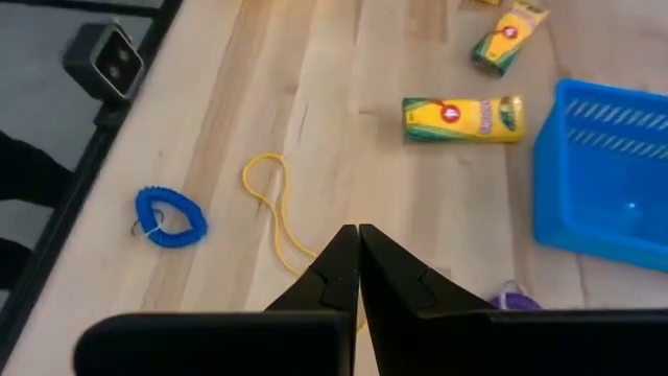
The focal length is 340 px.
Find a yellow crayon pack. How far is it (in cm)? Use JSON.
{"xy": [487, 120], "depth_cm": 26.4}
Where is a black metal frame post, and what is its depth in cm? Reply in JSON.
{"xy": [15, 313], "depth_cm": 22.3}
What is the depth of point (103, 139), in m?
0.281
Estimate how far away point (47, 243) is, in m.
0.242
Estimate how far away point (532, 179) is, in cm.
26.2
